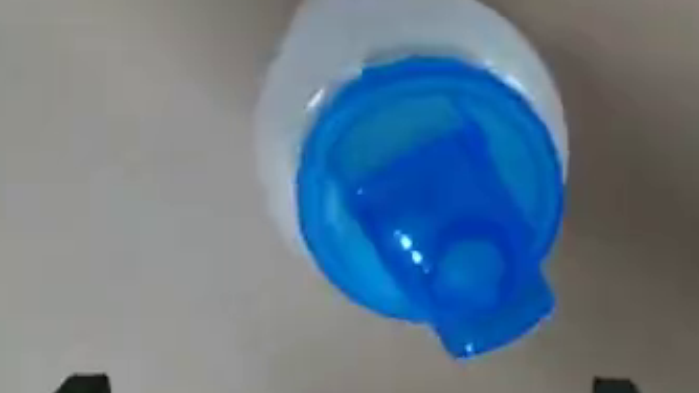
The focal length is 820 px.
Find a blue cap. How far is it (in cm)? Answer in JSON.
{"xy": [430, 170], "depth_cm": 17.6}
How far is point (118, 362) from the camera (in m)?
0.448
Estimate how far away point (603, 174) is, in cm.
44.7
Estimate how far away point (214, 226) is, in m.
0.435
